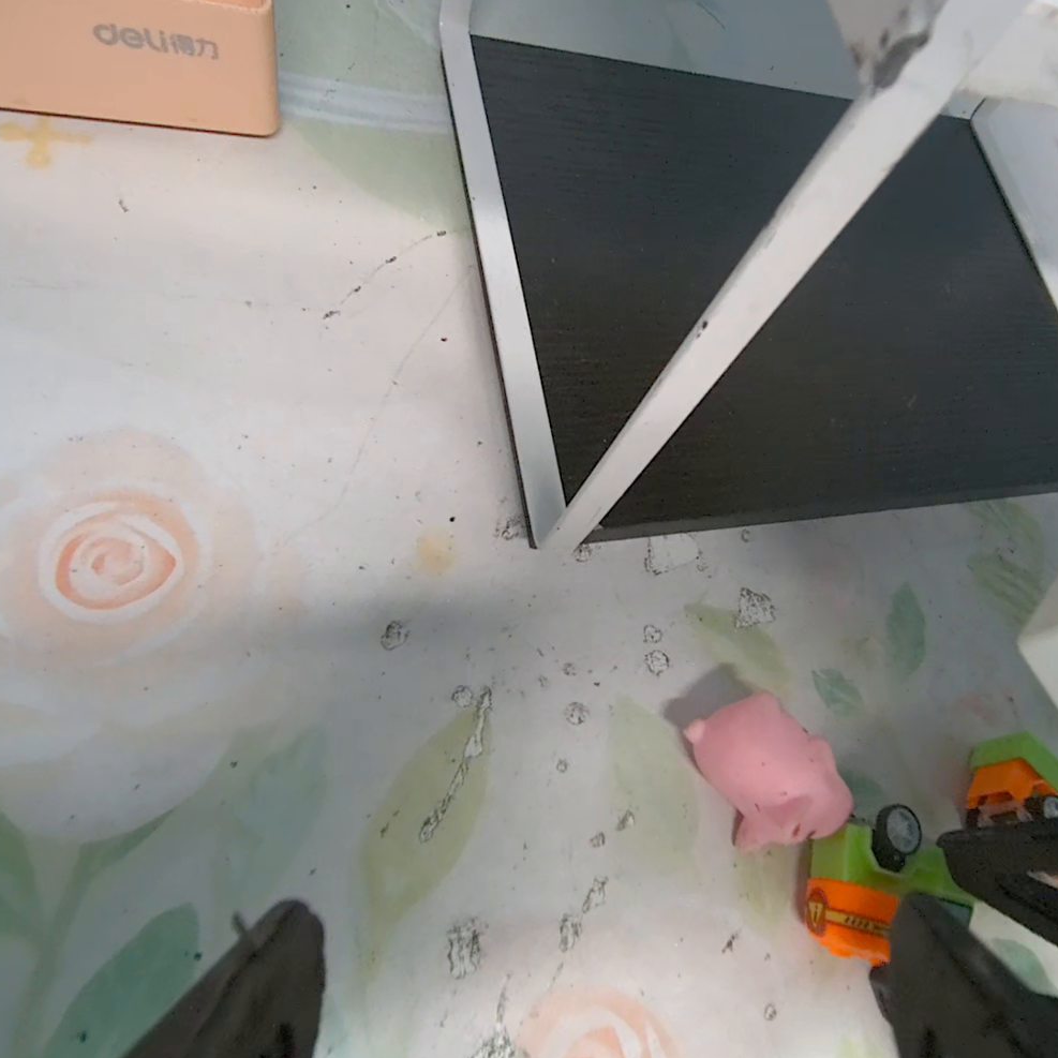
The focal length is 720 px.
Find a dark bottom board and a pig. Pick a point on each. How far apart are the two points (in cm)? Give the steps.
Dark bottom board: pixel (908, 388), depth ≈ 29.2 cm
Pig: pixel (765, 759), depth ≈ 20.9 cm
Difference across the image ≈ 13.6 cm
Depth difference = 29.2 − 20.9 = 8.3 cm
Total distance = √(difference across the image² + depth difference²) = √(13.6² + 8.3²) = 15.9 cm
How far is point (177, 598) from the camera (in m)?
0.19
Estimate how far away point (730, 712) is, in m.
0.22
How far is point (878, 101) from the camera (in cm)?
8.4
